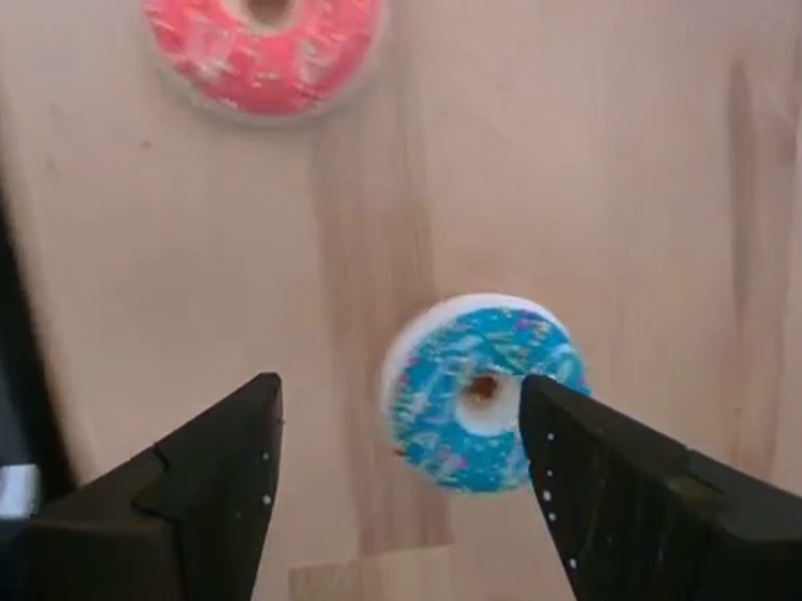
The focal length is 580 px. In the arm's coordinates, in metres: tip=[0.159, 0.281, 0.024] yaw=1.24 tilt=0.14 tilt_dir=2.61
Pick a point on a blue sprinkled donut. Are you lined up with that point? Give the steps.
Blue sprinkled donut: pixel (481, 395)
Spot straight below the gripper: (405, 379)
Error right in the picture ≈ 0.018 m
Error up in the picture ≈ -0.006 m
Picture right, in the arm's axes = (cos(yaw), sin(yaw)) = (cos(1.24), sin(1.24)) = (0.325, 0.946)
Picture up, in the arm's axes = (-sin(yaw), cos(yaw)) = (-0.946, 0.325)
Move = error right × picture right + error up × picture up = 0.018 × (0.325, 0.946) + (-0.006) × (-0.946, 0.325) = (0.012, 0.015) m
Target = tip + move = (0.159, 0.281) + (0.012, 0.015) = (0.171, 0.296) m
Length of the move = √(0.012² + 0.015²) = 0.019 m
Lined up (within 0.02 m)? 0.019 < 0.02, so yes
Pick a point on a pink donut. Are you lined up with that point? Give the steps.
Pink donut: pixel (264, 43)
Spot straight below the gripper: (405, 379)
Error right in the picture ≈ -0.027 m
Error up in the picture ≈ 0.067 m
Picture right, in the arm's axes = (cos(yaw), sin(yaw)) = (cos(1.24), sin(1.24)) = (0.325, 0.946)
Picture up, in the arm's axes = (-sin(yaw), cos(yaw)) = (-0.946, 0.325)
Move = error right × picture right + error up × picture up = -0.027 × (0.325, 0.946) + 0.067 × (-0.946, 0.325) = (-0.072, -0.004) m
Target = tip + move = (0.159, 0.281) + (-0.072, -0.004) = (0.087, 0.277) m
Length of the move = √((-0.072)² + (-0.004)²) = 0.072 m
Lined up (within 0.02 m)? 0.072 ≥ 0.02, so no
